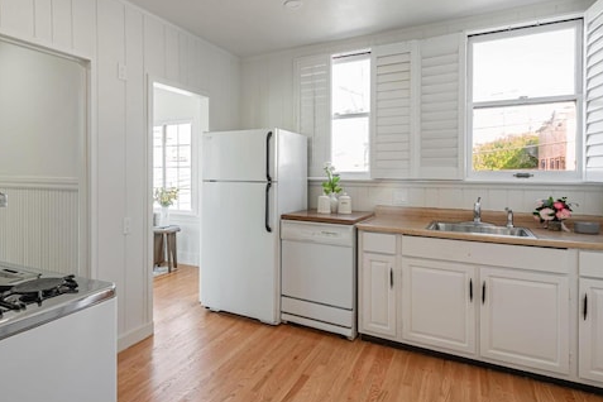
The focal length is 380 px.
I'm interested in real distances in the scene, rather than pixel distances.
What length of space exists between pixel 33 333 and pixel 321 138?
3.14m

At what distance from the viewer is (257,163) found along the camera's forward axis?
3.22 metres

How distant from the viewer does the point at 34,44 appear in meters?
2.08

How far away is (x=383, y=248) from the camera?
2904mm

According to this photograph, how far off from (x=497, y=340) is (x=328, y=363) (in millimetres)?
1101

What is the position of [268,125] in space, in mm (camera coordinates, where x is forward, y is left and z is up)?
(4044, 364, 818)

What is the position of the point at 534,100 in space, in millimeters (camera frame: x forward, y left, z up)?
(3056, -1783, 784)

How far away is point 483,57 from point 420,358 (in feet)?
7.91

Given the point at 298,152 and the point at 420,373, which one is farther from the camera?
the point at 298,152

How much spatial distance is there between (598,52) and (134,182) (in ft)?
10.8

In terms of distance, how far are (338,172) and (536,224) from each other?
1.66 meters

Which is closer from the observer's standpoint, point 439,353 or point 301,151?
point 439,353

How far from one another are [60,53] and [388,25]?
2.58 meters

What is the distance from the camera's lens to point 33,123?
2.99 metres

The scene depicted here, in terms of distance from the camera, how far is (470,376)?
259 centimetres

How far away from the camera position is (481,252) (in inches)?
103

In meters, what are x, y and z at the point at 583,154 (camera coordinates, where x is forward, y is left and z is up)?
(2.87, -2.00, 0.34)

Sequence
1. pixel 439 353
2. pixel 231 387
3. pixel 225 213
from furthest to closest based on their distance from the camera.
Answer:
pixel 225 213 → pixel 439 353 → pixel 231 387

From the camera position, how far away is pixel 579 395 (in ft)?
7.93

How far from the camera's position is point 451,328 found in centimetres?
272

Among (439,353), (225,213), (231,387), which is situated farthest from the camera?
(225,213)

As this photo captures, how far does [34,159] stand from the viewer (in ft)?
9.84

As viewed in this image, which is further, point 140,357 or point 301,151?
point 301,151
